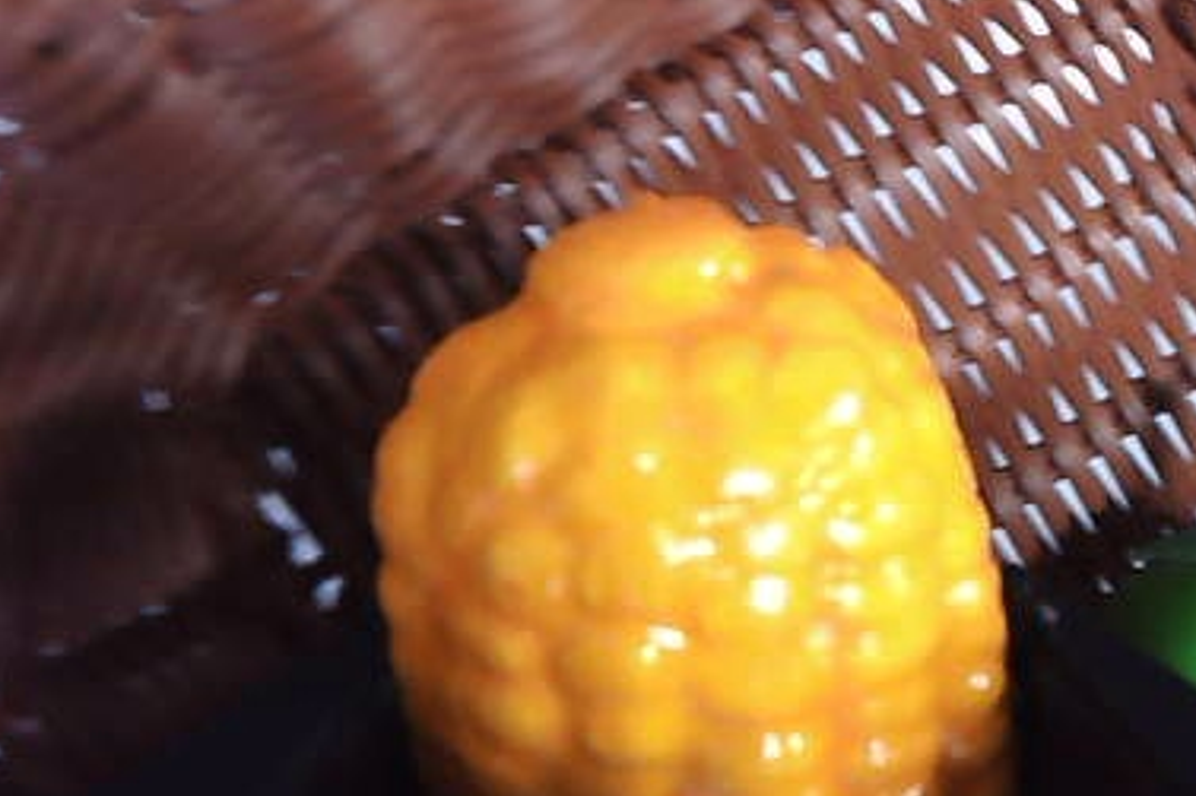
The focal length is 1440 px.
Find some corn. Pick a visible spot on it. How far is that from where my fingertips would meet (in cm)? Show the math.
Where the fingertips would meet: at (721, 620), depth ≈ 13.3 cm
Corn: at (699, 645), depth ≈ 9.8 cm
Ahead = object depth − fingertip depth = 9.8 − 13.3 = -3.5 cm
Right of the fingertips ≈ -0.2 cm
Down from the fingertips ≈ -0.5 cm
Total distance = √(ahead² + right² + down²) = √((-3.5)² + (-0.2)² + (-0.5)²) = 3.5 cm
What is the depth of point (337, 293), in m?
0.189
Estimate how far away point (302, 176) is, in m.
0.176
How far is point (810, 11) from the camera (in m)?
0.196
